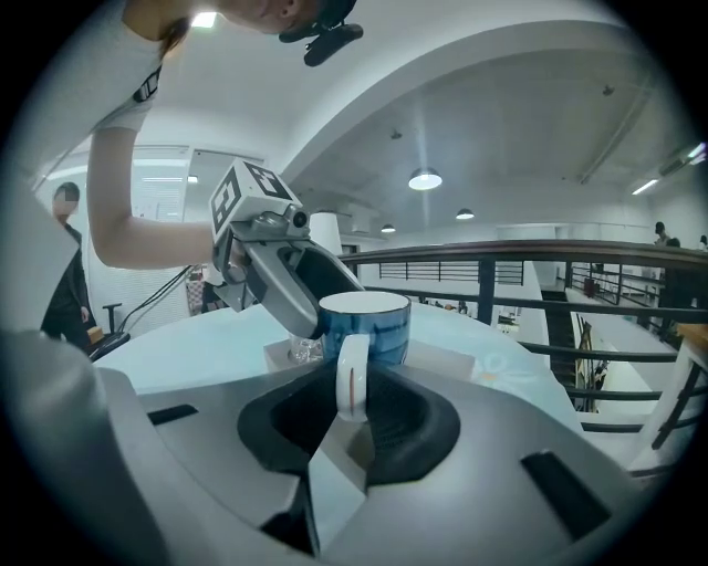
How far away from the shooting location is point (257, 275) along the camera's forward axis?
123 mm

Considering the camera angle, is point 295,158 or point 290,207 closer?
point 290,207

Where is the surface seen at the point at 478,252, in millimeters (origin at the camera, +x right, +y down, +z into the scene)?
(481, -107, 555)

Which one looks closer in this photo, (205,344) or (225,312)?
(205,344)

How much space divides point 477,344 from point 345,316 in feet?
1.05

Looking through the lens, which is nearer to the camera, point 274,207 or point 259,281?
point 259,281

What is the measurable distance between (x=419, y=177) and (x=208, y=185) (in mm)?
2728

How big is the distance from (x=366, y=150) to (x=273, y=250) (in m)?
3.59

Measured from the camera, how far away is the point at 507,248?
47.6 centimetres

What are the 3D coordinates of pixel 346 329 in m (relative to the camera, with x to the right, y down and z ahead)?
(-0.004, 0.032, 0.106)

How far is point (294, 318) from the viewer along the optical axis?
10.8 cm

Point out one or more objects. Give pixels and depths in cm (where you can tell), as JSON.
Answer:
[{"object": "railing", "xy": [530, 260]}, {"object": "handle", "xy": [351, 376], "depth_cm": 9.1}]

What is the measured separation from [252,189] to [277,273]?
9.2cm

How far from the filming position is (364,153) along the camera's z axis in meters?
2.80

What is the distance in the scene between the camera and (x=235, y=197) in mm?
130

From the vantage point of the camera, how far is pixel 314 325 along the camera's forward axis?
10.3cm

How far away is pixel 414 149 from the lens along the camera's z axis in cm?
266.6

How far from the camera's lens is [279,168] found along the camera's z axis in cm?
179.5
